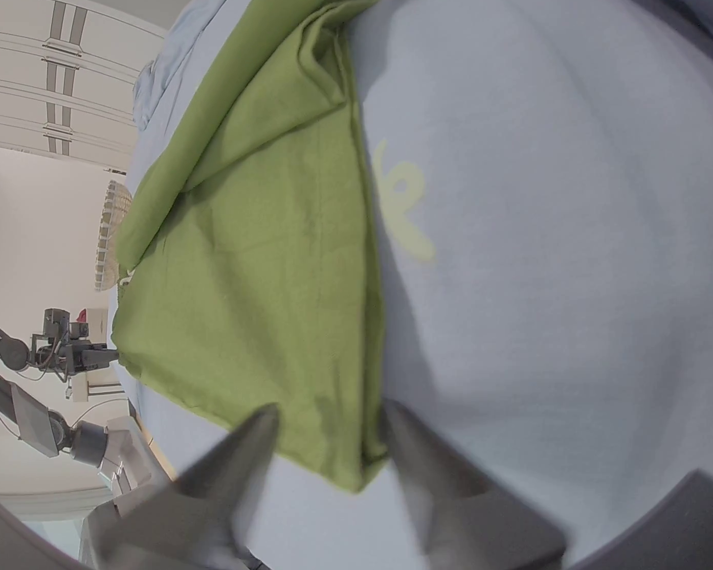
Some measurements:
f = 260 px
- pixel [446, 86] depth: 3.3in.
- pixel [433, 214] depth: 3.5in.
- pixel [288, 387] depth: 5.3in.
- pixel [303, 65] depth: 3.8in.
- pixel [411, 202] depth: 3.6in.
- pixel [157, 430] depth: 10.4in.
